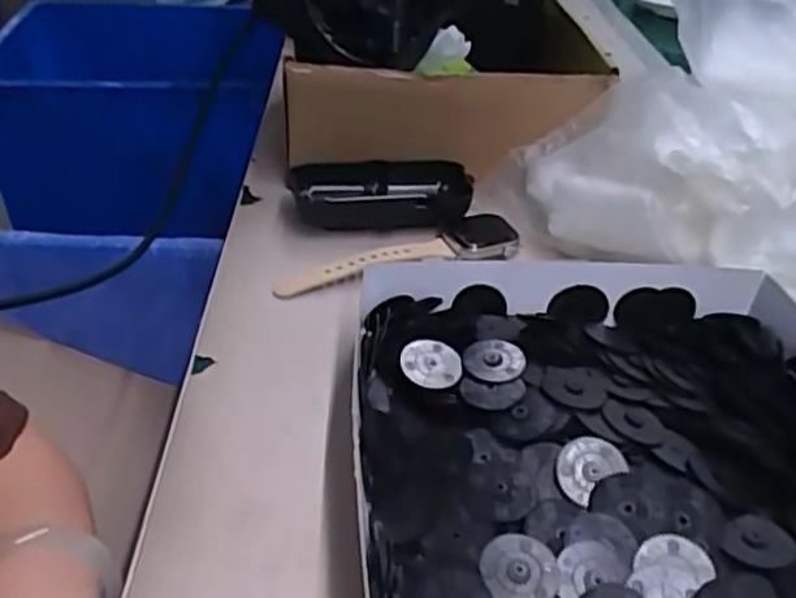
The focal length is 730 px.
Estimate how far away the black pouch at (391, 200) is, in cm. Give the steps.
Edge pixels: (294, 197), (473, 194)
Actual size ≈ 11.3 cm
Apparent size = √((473 − 294)² + (197 − 194)²) = 179 px
Distance = focal length × actual size ÷ apparent size = 730 × 11.3 ÷ 179 = 46.1 cm
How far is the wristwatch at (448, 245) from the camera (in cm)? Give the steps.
Edge pixels: (276, 284), (520, 239)
Actual size ≈ 14.0 cm
Apparent size = √((520 − 276)² + (284 − 239)²) = 248 px
Distance = focal length × actual size ÷ apparent size = 730 × 14.0 ÷ 248 = 41.2 cm
